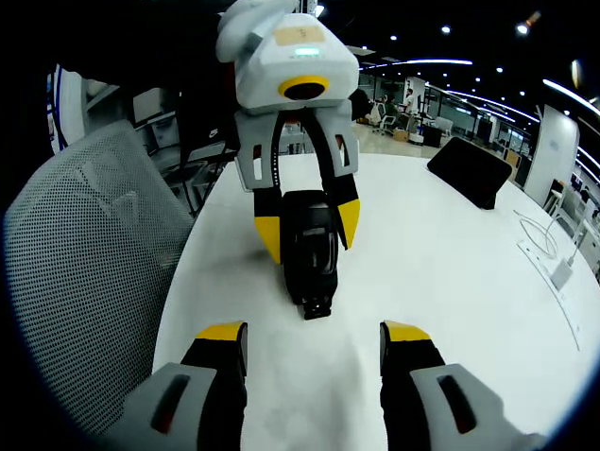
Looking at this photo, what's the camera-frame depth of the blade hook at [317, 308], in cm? 16.1 cm
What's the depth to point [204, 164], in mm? 1403 mm
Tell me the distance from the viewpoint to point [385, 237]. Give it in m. 0.251 m
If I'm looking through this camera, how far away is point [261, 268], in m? 0.213 m
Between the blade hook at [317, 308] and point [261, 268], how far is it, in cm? 8.1 cm
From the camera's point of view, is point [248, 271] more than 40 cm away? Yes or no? no
